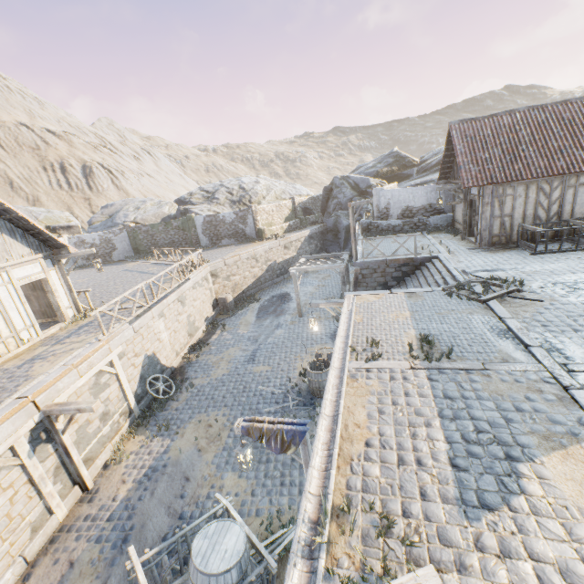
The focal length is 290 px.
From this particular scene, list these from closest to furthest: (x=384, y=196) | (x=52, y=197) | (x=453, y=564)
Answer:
(x=453, y=564)
(x=384, y=196)
(x=52, y=197)

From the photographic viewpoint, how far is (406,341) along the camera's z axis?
7.52 m

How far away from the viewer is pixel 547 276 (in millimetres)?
9898

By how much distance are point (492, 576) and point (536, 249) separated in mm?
12812

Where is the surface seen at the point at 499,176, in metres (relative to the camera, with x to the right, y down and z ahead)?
(9.27, -5.15, 13.04)

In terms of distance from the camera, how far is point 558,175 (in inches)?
487

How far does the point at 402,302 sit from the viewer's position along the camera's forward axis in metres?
9.79

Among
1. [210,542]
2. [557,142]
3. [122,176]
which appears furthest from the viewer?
[122,176]

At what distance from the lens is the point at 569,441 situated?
4.30 metres

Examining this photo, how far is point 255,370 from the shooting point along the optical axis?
1309cm

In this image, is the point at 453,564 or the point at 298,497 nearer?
the point at 453,564

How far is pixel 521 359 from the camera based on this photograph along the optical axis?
244 inches

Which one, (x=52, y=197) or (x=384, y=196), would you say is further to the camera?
(x=52, y=197)

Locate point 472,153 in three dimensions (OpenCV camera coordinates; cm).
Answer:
(856, -657, 1388)

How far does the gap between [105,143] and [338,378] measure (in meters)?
91.2

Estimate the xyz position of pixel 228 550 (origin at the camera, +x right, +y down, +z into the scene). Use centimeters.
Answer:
(-107, 438, 495)

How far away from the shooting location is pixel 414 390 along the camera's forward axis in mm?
5781

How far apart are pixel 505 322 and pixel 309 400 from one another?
262 inches

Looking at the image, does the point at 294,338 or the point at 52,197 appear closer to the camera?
the point at 294,338

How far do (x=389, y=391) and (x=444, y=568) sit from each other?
2897 millimetres

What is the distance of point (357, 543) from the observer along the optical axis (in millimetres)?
3500

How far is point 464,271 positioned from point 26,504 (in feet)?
49.6

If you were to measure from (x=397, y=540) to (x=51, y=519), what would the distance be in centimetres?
900
